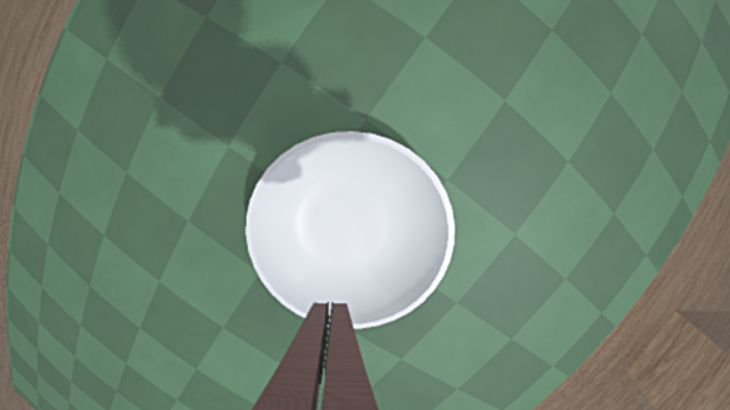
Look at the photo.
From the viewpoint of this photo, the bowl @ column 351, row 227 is 20 centimeters away.
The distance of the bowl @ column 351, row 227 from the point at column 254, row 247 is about 6 centimeters.
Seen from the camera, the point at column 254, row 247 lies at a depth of 18 centimeters.
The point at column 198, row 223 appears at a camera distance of 21 centimeters.
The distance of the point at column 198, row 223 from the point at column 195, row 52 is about 11 centimeters.
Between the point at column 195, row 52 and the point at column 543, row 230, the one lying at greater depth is the point at column 543, row 230.
